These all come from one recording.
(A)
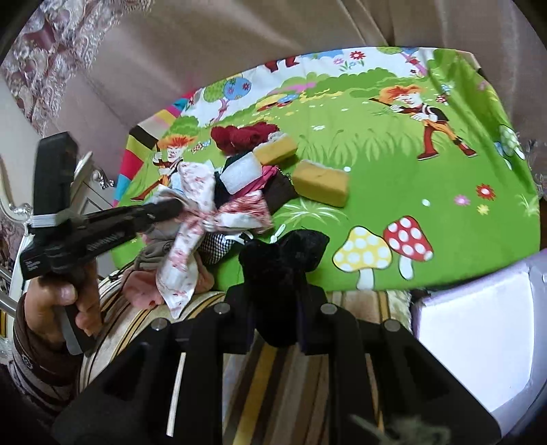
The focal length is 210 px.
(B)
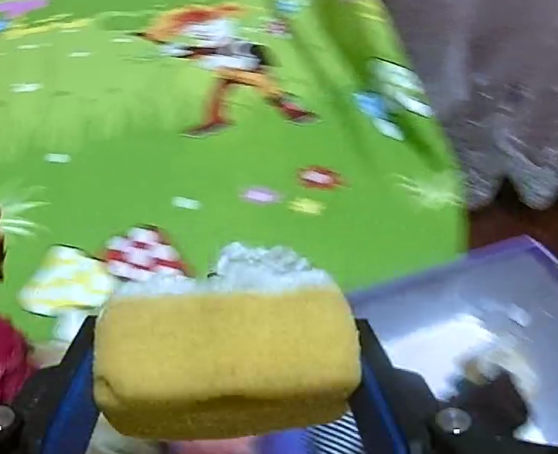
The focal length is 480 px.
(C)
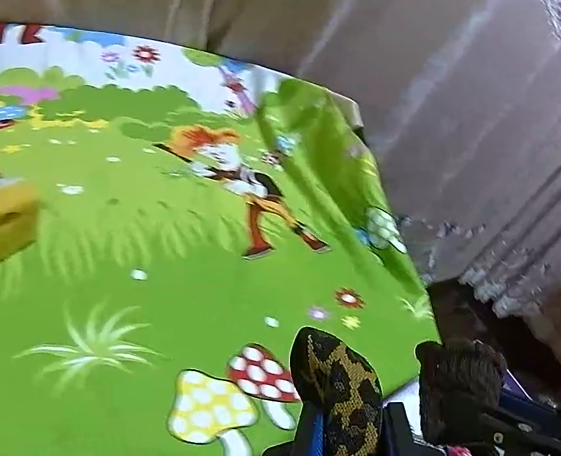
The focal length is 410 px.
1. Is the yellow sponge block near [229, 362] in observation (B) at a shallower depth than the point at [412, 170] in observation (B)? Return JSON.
{"answer": true}
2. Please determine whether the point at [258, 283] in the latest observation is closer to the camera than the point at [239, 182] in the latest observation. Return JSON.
{"answer": true}
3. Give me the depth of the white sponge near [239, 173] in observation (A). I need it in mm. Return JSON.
{"answer_mm": 244}
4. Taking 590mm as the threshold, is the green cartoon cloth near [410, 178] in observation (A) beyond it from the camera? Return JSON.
{"answer": false}
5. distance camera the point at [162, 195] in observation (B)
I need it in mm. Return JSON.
{"answer_mm": 348}
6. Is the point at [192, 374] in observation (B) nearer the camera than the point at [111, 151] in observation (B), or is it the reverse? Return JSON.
{"answer": "point at [192, 374] in observation (B)"}
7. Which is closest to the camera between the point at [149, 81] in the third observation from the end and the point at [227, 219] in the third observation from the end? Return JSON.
{"answer": "point at [227, 219] in the third observation from the end"}
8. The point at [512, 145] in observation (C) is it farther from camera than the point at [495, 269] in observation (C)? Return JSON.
{"answer": false}
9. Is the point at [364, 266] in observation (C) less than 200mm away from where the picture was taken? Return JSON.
{"answer": false}
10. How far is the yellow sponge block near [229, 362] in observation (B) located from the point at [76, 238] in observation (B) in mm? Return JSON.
{"answer_mm": 251}
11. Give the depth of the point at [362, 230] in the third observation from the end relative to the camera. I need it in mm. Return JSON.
{"answer_mm": 227}
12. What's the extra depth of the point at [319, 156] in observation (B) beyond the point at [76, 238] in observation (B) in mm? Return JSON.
{"answer_mm": 81}
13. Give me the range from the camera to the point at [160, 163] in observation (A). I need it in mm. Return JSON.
{"answer_mm": 506}
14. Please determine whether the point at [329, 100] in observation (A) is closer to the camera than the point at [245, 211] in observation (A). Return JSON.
{"answer": false}
